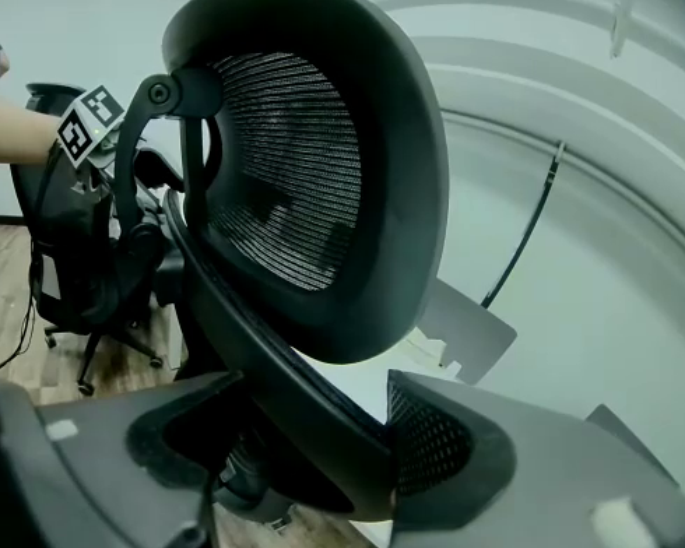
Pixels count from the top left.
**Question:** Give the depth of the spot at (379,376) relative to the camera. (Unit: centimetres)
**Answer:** 52.2 cm.

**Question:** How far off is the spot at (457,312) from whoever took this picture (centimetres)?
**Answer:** 67.1 cm.

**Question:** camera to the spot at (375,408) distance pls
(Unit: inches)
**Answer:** 16.6 in.

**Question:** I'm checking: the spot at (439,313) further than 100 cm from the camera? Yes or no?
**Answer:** No.

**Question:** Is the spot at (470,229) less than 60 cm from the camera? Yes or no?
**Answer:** No.

